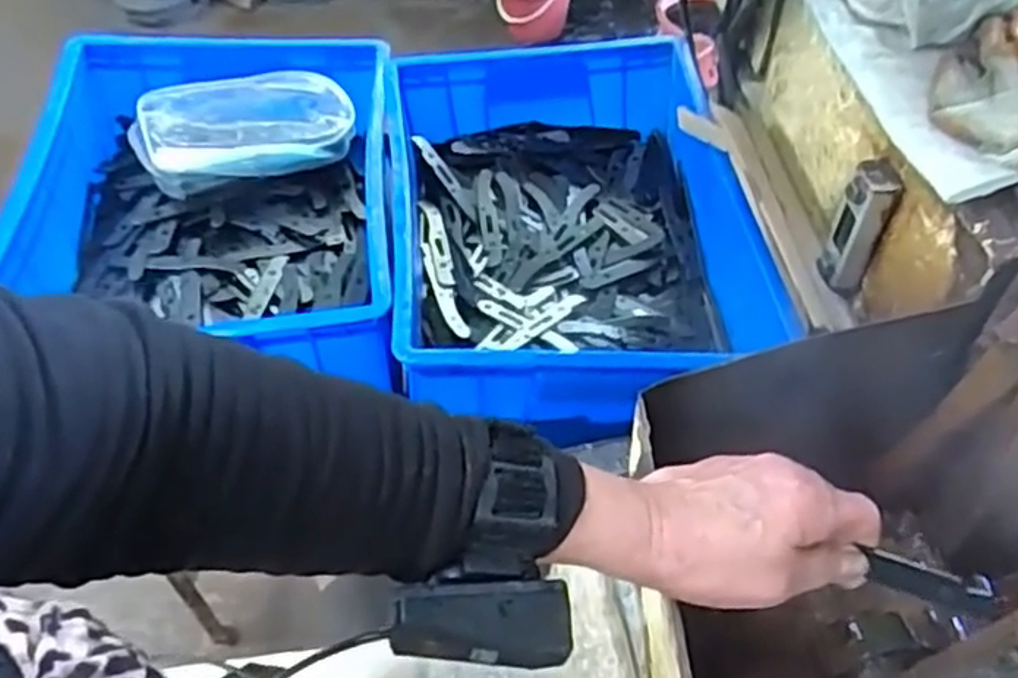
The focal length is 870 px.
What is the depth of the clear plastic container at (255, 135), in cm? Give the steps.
Opposite edges: (134, 151), (352, 102)
Real span ≈ 21.6 cm
Span in pixels = √((352 - 134)² + (151 - 102)²) = 223 px
Distance = focal length · real span / span in pixels = 870 · 21.6 / 223 = 84.3 cm
